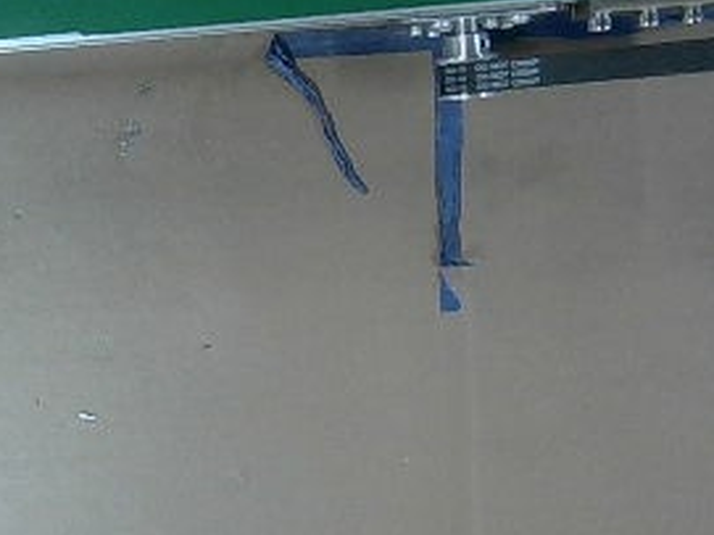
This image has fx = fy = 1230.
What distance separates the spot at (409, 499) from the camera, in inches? Looks like 18.5 in.
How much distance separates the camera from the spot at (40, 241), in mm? It's 451 mm away.
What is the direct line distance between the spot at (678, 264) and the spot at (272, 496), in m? Best guess: 0.175 m.
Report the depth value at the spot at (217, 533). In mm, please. The depth is 467 mm.
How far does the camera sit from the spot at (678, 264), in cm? I'd estimate 46.7 cm.
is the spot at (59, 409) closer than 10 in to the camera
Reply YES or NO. NO
